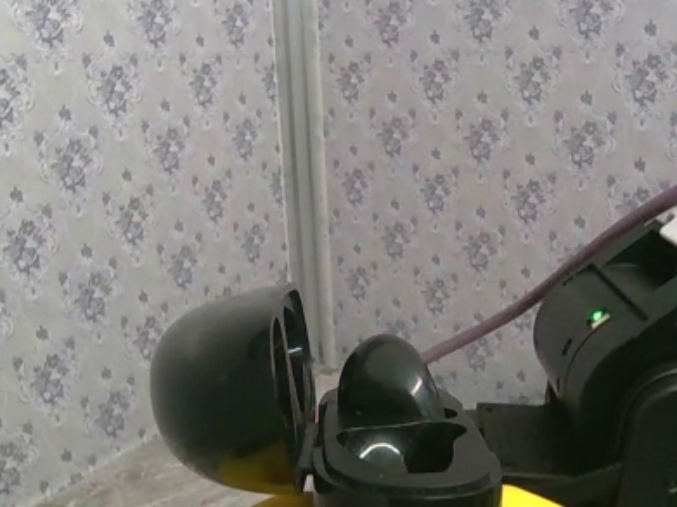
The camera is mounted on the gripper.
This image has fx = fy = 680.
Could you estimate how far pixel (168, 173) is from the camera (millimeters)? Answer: Close to 749 mm.
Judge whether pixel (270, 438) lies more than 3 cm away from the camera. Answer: yes
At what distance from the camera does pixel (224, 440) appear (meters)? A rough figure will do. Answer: The depth is 0.07 m.
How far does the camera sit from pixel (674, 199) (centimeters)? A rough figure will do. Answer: Around 25 cm.
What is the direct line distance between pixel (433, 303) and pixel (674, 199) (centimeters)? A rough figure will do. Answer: I get 61 cm.
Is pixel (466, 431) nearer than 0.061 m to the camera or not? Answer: no
